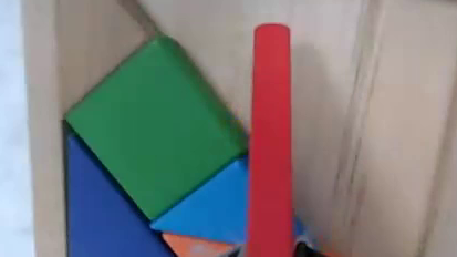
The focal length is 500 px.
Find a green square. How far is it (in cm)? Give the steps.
Location: (153, 122)
Opposite edges: (114, 70), (199, 185)
Size in pixels = √((199 − 114)² + (185 − 70)²) = 143 px
Actual size ≈ 3.7 cm
Distance = focal length × actual size ÷ size in pixels = 500 × 3.7 ÷ 143 = 12.9 cm
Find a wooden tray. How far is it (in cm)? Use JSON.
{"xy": [401, 11], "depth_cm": 12.4}
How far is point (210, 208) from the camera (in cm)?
13.5
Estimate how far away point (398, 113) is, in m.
0.131
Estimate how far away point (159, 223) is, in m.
0.139
